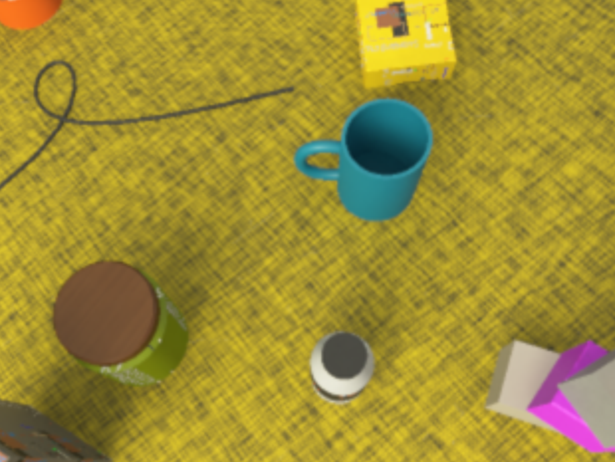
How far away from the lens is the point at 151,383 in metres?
0.483

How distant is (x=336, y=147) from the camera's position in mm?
490

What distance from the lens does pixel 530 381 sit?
0.455 meters

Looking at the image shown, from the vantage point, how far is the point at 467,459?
47.1 cm

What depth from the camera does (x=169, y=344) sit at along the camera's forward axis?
44.5 cm

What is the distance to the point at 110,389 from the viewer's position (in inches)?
19.30

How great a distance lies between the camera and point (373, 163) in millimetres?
559

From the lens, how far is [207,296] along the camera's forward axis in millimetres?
520

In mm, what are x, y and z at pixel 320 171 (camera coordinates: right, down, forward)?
(8, -48, 533)

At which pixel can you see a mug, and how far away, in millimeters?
(379, 151), 563 millimeters
